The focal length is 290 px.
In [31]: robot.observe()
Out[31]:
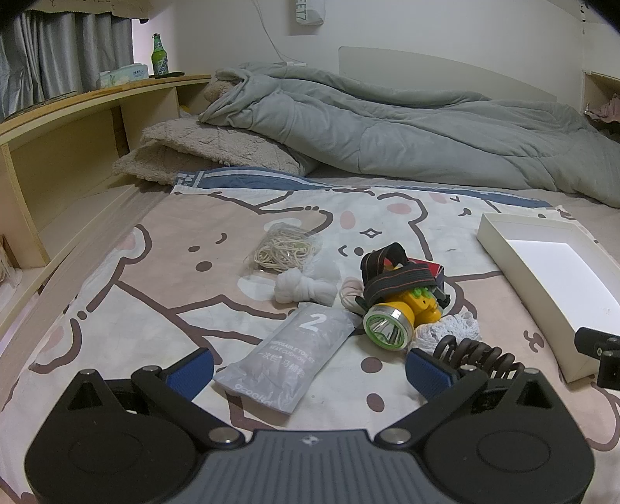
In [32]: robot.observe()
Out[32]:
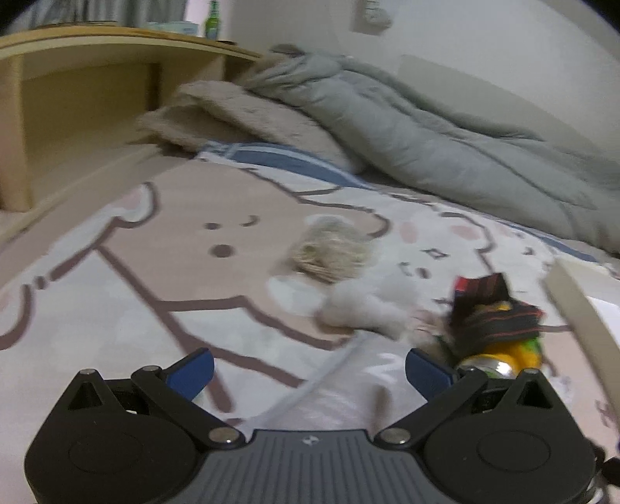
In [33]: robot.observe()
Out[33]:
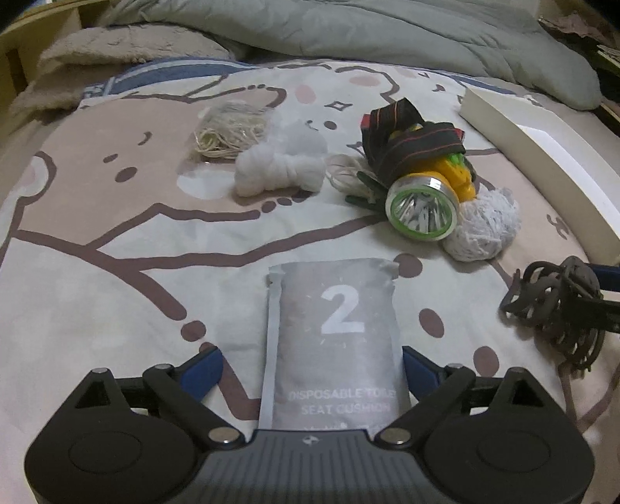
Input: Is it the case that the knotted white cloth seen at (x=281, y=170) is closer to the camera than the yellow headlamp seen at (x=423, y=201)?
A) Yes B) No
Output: B) No
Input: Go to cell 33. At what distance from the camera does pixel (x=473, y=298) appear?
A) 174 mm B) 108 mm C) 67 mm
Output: A) 174 mm
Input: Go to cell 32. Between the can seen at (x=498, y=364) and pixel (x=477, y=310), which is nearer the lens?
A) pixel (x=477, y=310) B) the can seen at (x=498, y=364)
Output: B) the can seen at (x=498, y=364)
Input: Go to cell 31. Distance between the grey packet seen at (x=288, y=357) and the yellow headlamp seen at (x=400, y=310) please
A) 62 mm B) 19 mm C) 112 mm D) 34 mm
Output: C) 112 mm
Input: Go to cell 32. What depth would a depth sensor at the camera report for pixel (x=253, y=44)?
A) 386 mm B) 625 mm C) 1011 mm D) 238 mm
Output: C) 1011 mm
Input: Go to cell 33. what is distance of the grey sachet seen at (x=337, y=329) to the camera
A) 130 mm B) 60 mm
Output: A) 130 mm
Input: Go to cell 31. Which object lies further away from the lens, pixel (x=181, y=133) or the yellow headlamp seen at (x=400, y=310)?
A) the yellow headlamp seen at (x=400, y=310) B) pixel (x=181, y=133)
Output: B) pixel (x=181, y=133)
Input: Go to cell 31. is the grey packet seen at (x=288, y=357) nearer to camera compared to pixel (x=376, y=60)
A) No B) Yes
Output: B) Yes
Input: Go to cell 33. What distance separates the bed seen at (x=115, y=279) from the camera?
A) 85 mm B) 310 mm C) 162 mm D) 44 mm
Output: C) 162 mm
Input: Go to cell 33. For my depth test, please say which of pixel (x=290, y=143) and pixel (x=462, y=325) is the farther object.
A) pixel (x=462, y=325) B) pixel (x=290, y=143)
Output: B) pixel (x=290, y=143)
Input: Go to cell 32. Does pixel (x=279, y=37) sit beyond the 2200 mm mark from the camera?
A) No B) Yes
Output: A) No
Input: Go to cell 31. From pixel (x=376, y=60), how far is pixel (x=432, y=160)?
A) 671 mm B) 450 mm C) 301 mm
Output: A) 671 mm
